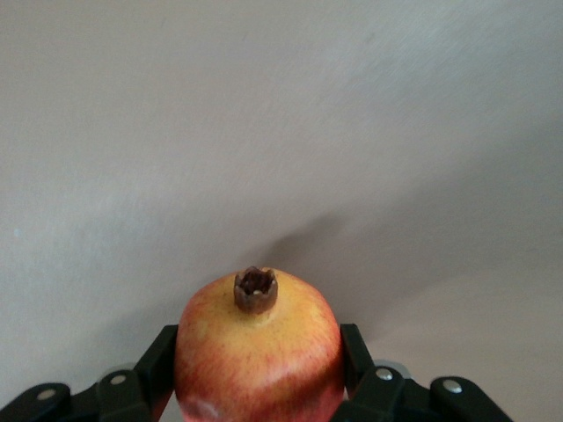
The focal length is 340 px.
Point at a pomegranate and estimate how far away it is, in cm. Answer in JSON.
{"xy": [259, 358], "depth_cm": 11.3}
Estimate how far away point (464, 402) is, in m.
0.094
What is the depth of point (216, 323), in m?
0.123
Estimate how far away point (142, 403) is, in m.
0.093
